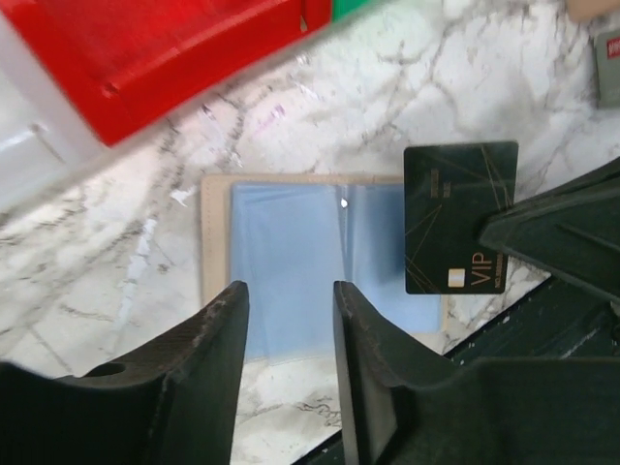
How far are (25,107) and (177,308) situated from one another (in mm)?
116

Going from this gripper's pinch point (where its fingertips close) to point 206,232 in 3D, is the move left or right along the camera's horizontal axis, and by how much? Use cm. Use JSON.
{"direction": "left", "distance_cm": 4.8}

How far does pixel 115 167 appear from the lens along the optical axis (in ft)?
0.668

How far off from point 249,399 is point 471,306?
6.48 inches

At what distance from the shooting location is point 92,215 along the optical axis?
0.202 m

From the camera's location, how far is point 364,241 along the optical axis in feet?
0.819

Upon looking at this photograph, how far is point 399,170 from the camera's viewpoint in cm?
26.1

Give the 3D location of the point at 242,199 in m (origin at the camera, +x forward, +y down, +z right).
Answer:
(0.226, -0.018, -0.036)

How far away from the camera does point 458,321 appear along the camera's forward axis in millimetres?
292

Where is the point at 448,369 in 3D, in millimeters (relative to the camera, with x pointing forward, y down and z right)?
(70, 23, 23)

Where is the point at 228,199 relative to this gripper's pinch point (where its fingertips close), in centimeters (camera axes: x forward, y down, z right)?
(7.5, -3.8, -3.7)

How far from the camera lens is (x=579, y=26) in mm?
302

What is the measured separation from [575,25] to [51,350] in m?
0.392

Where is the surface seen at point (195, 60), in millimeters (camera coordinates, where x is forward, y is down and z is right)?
(174, -71, -48)

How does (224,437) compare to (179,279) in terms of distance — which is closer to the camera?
(224,437)

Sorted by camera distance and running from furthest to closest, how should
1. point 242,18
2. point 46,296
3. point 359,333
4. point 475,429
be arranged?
point 46,296, point 242,18, point 359,333, point 475,429

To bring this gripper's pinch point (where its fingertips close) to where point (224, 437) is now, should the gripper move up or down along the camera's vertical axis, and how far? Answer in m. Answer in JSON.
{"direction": "down", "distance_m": 0.031}

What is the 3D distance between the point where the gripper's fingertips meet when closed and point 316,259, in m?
0.094

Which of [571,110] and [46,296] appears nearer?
[46,296]

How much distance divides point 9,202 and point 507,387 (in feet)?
0.625

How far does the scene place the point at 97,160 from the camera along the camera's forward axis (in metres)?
0.200

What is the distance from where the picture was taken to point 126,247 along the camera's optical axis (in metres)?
0.209

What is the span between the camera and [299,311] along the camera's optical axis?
0.240 metres

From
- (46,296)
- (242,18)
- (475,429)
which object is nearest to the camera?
(475,429)

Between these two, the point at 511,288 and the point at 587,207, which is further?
the point at 511,288

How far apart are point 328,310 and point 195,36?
0.512 feet

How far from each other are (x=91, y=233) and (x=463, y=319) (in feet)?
0.789
